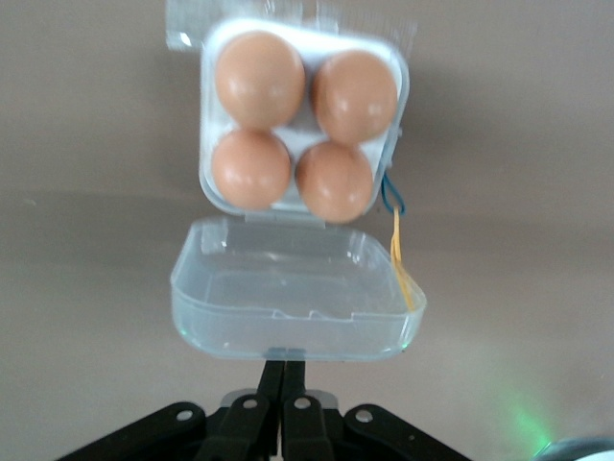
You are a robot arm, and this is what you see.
Camera distance of the point at (208, 257)? In centimetres, please. Number only.
22.6
Tell me the distance from the camera to the point at (534, 105). In centimetres, please. Number only.
23.5
At which pixel can you see any eggs, and how far away, in centimetres? Not visible? Then just say "skip".
(260, 81), 17.7 cm
